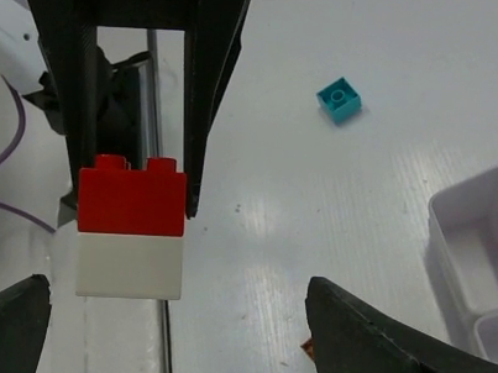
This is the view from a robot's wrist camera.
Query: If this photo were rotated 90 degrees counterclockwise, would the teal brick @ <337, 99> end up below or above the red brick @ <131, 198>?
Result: above
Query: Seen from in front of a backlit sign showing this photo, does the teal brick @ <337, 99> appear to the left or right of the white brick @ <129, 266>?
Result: right
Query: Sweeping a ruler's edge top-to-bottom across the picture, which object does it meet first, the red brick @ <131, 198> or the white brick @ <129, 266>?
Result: the red brick
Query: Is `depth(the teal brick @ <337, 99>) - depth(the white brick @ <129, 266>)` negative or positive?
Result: positive
